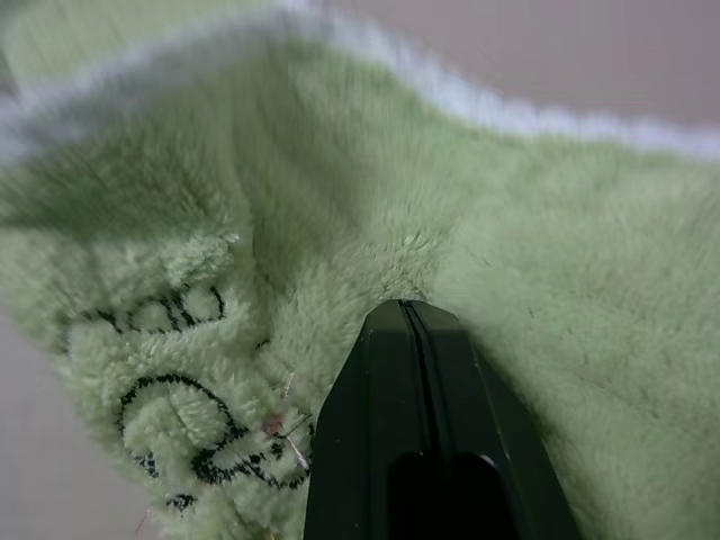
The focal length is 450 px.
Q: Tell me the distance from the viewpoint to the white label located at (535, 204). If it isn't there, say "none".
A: none
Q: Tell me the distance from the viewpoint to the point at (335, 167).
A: 9.9 cm.
